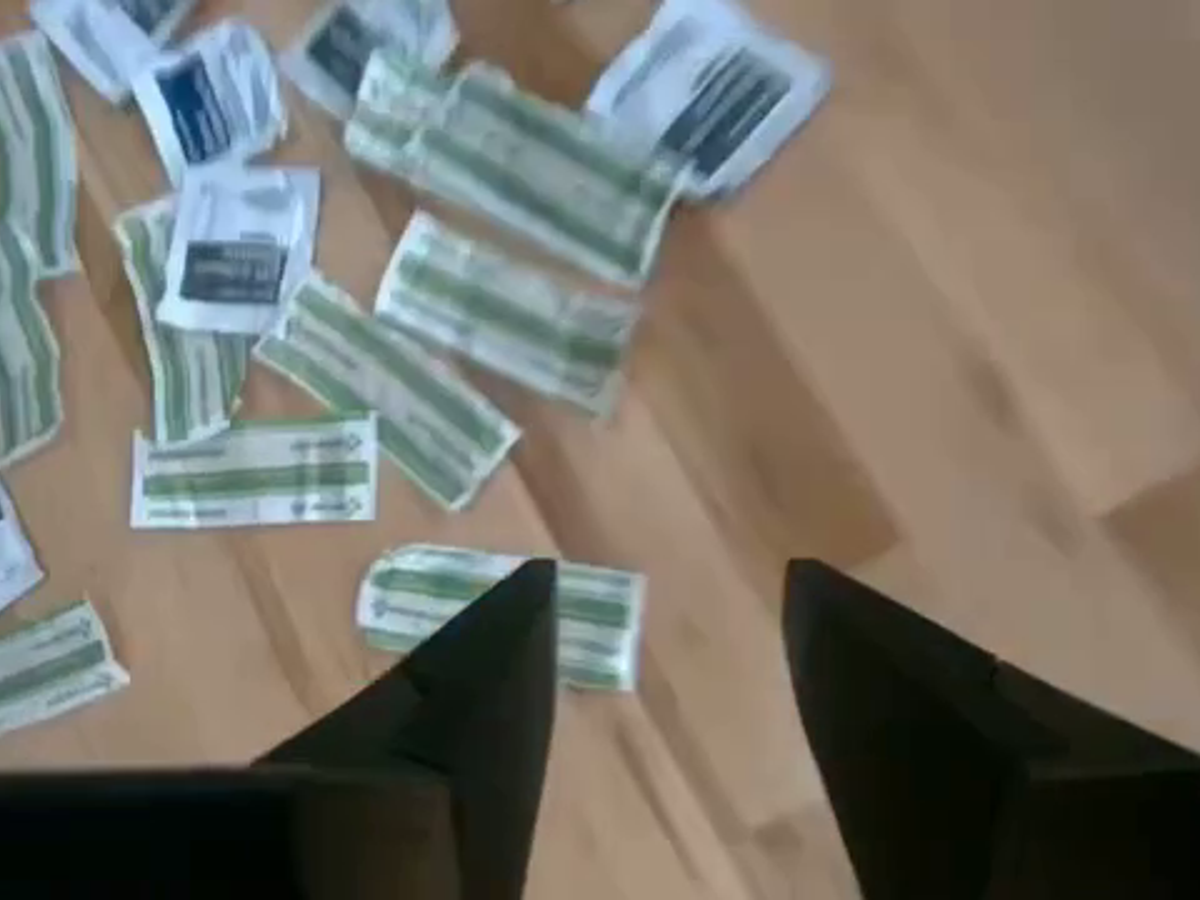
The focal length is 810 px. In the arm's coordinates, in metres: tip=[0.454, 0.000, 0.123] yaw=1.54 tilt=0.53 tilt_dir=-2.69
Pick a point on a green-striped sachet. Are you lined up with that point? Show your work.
Green-striped sachet: at (598, 628)
Where the gripper would land: (760, 557)
Error right in the picture: about -0.046 m
Error up in the picture: about -0.020 m
Picture right, in the arm's axes = (cos(yaw), sin(yaw)) = (cos(1.54), sin(1.54)) = (0.031, 1.000)
Picture up, in the arm's axes = (-sin(yaw), cos(yaw)) = (-1.000, 0.031)
Move = error right * picture right + error up * picture up = -0.046 * (0.031, 1.000) + (-0.020) * (-1.000, 0.031) = (0.019, -0.047) m
Target = tip + move = (0.454, 0.000) + (0.019, -0.047) = (0.473, -0.047) m
Length of the move = sqrt(0.019^2 + (-0.047)^2) = 0.051 m
Lined up (within 0.02 m)? 0.051 >= 0.02, so no
